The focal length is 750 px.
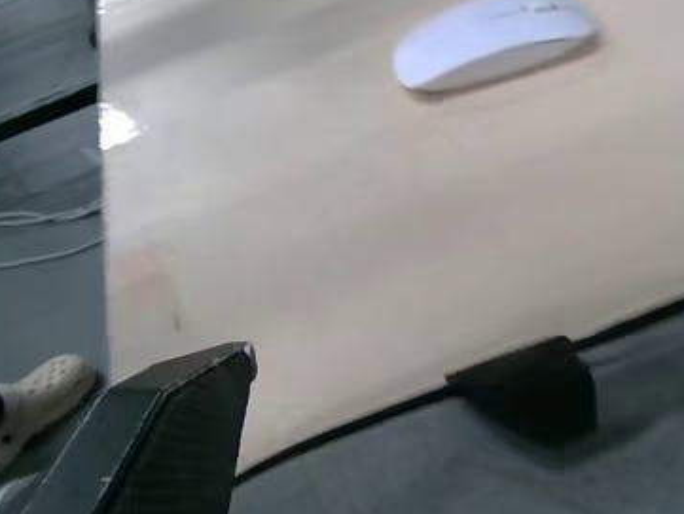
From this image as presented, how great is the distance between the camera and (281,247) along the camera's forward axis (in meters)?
0.324

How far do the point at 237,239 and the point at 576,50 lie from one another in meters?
0.191

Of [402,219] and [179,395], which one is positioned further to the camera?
[402,219]

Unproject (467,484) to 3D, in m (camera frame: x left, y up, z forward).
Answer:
(-0.033, -0.061, 0.193)

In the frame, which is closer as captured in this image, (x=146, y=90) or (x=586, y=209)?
(x=586, y=209)

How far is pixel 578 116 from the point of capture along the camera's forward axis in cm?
33.2

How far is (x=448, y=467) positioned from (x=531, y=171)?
15.9cm

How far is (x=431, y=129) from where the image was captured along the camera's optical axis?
35.2 centimetres

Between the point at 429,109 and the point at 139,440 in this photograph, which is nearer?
the point at 139,440

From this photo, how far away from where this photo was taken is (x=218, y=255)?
331mm

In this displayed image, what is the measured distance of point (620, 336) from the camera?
0.694 feet

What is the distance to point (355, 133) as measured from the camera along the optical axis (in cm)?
36.5

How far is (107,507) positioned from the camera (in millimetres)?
64

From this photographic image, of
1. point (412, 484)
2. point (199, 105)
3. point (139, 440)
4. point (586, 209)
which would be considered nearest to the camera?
point (139, 440)

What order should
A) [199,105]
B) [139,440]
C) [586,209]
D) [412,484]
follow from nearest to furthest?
[139,440] → [412,484] → [586,209] → [199,105]

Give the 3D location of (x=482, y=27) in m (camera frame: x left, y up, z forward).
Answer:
(-0.074, 0.121, 0.393)

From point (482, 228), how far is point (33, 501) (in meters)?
0.252

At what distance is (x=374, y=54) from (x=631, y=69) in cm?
13.7

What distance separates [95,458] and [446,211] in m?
0.256

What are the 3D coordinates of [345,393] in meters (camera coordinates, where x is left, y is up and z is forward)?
(-0.002, -0.048, 0.262)

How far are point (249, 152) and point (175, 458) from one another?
311 millimetres

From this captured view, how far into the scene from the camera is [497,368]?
8.25 inches

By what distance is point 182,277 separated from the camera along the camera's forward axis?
0.327 metres
